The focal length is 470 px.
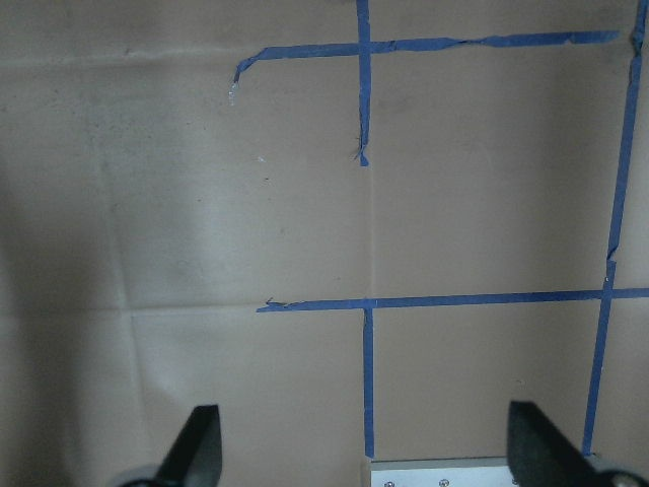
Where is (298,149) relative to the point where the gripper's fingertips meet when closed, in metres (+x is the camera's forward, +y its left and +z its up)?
(0.276, 0.038, 0.144)

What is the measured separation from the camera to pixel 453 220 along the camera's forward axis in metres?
0.454

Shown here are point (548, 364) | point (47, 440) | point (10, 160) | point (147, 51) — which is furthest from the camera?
point (47, 440)

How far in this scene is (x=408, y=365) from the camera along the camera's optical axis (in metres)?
0.498

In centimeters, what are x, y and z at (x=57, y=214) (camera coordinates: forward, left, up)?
(45.5, 26.0, 2.8)

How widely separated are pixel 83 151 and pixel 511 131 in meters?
0.395

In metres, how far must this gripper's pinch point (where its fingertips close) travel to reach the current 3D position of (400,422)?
0.389

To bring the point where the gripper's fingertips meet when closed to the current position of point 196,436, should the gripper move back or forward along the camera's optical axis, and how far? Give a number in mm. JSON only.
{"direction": "back", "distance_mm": 35}

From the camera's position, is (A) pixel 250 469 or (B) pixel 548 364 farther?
(A) pixel 250 469

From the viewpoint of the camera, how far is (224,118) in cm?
42.8

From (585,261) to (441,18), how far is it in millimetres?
269

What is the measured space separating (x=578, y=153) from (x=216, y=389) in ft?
1.414

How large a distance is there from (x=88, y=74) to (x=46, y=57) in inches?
1.54

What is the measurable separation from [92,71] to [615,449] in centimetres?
66.5

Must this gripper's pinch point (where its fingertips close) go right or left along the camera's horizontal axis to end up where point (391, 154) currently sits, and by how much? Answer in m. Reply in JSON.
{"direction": "right", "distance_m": 0.049}

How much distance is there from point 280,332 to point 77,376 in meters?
0.226

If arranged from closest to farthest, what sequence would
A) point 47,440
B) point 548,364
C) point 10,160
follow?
1. point 10,160
2. point 548,364
3. point 47,440

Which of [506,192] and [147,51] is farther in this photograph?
[506,192]

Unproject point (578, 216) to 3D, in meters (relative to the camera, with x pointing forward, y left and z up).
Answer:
(0.451, -0.241, 0.026)

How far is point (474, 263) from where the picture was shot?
18.31 inches

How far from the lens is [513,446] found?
0.140 metres

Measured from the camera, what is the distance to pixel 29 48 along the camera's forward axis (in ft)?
1.354

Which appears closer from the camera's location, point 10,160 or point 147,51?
point 147,51

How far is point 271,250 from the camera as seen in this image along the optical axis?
46.3 centimetres

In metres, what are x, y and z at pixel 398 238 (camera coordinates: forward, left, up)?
(0.459, -0.069, 0.004)

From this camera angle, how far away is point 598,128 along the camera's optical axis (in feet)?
1.404

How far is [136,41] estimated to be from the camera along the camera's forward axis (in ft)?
1.347
